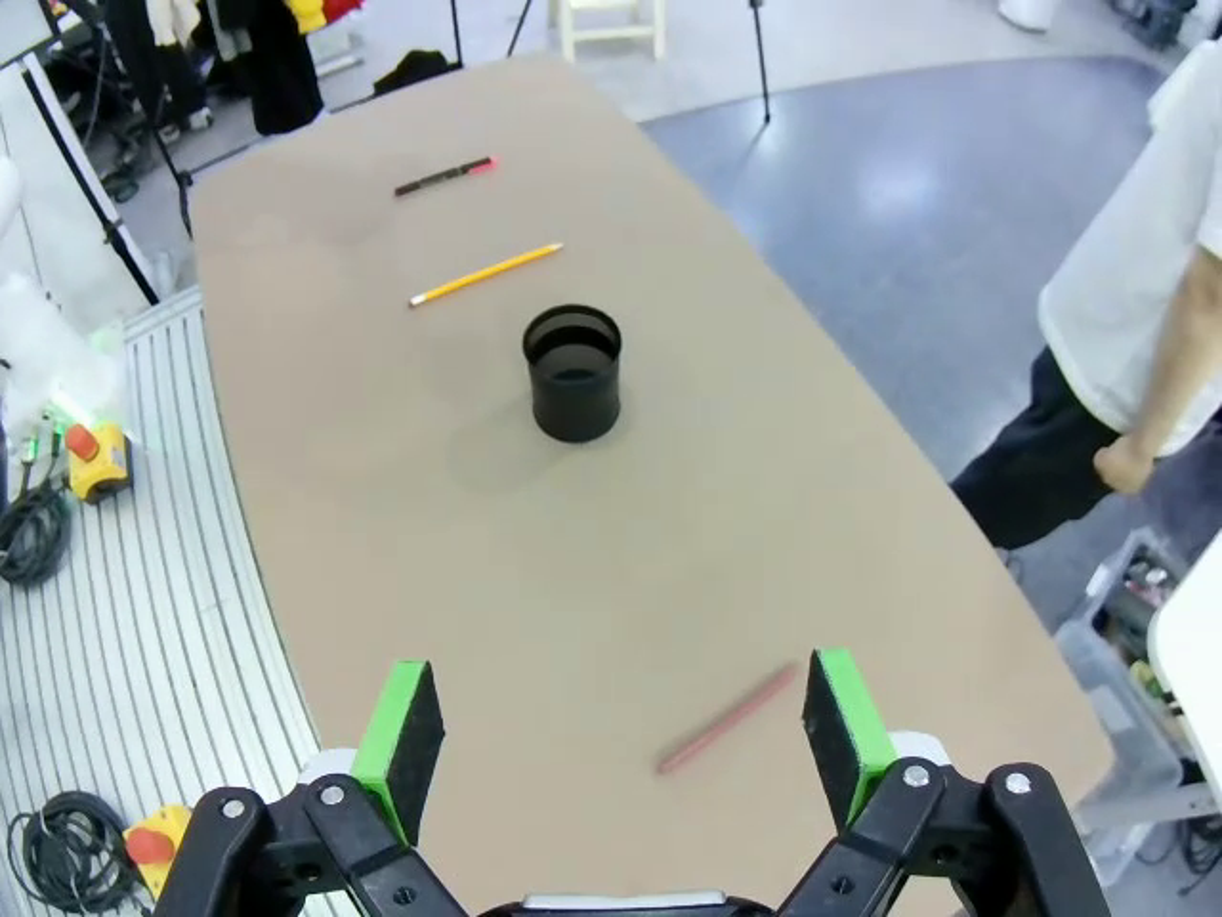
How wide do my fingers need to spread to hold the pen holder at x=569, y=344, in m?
Approximately 0.072m.

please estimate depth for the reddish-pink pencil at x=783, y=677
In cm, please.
53.3cm.

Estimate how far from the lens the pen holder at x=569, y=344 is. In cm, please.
It's about 62.1cm away.

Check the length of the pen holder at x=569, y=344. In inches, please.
I'd put the pen holder at x=569, y=344 at 4.8in.

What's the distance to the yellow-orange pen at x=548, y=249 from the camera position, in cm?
The camera is 74.2cm from the yellow-orange pen at x=548, y=249.

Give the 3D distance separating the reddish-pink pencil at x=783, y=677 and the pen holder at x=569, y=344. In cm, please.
Roughly 34.4cm.

